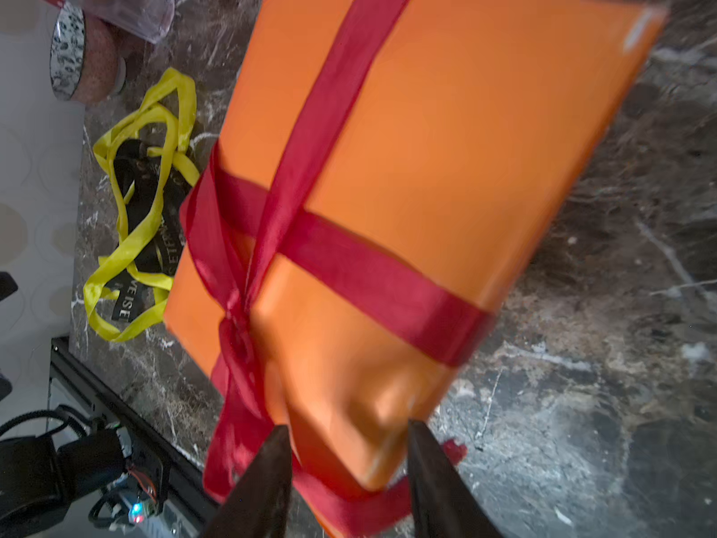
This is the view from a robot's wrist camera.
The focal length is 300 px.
To bring the red ribbon seen at (241,326) to the middle of the view, should the image content be dragged right or left?
=> right
A hand reaching in from which edge of the photo is less likely to knock the red ribbon seen at (241,326), left or right?
=> right
